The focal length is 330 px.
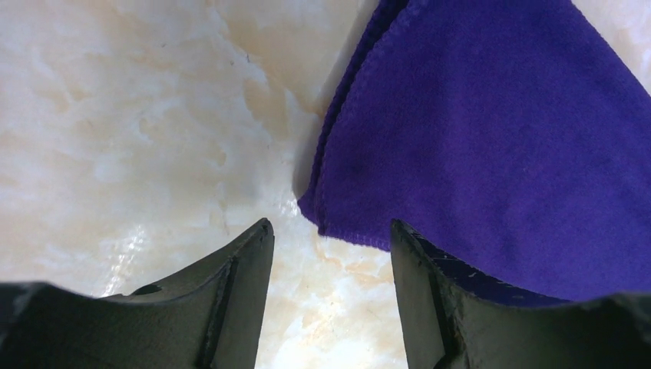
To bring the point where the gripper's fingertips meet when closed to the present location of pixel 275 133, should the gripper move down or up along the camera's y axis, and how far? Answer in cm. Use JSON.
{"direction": "up", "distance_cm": 4.2}

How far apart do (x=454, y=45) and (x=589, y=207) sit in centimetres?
16.4

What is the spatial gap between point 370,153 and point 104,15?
115mm

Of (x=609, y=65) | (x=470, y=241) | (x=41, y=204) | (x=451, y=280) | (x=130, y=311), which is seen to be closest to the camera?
(x=130, y=311)

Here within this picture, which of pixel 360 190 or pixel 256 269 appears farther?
pixel 360 190

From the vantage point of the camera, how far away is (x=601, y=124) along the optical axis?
18.6 centimetres

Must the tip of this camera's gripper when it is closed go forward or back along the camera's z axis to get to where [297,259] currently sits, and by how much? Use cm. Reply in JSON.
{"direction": "forward", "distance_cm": 3.7}

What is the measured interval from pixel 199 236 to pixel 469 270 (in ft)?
0.411

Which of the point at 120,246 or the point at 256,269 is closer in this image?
the point at 256,269

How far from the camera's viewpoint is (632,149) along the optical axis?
201mm

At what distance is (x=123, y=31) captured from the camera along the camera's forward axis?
0.113m

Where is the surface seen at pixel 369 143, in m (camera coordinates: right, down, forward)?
(0.018, -0.019, 0.156)

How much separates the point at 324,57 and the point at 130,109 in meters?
0.078

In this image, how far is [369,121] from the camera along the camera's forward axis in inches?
5.94

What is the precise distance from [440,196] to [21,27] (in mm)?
186

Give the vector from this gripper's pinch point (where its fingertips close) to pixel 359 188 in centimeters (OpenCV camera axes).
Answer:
(1.4, -1.7, 1.8)

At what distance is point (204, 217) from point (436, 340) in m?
0.117

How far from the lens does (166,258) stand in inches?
6.47

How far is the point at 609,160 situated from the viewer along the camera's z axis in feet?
0.666

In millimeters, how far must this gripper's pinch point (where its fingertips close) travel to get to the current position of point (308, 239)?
35

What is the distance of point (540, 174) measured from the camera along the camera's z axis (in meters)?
0.195

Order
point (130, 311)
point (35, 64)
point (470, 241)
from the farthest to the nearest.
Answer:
point (470, 241) → point (35, 64) → point (130, 311)

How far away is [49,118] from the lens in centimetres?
12.1

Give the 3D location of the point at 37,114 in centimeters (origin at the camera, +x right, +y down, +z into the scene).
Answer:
(-10.7, -2.5, 11.9)

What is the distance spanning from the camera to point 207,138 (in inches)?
5.48

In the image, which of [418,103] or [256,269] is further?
[418,103]

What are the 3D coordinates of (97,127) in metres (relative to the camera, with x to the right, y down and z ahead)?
(-0.090, -0.022, 0.126)
